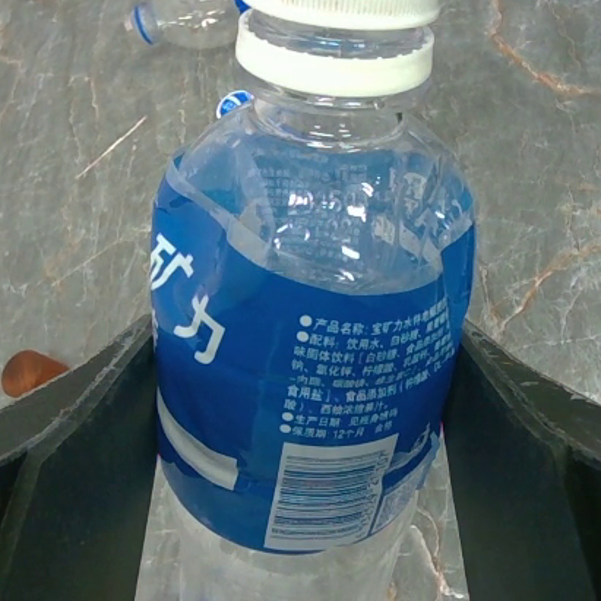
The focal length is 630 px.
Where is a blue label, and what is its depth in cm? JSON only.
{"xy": [301, 367], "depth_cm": 9.9}
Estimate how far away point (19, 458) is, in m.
0.071
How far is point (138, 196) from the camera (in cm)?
44.5
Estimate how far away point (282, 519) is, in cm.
11.9
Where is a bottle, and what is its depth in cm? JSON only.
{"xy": [315, 231], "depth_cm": 9.5}
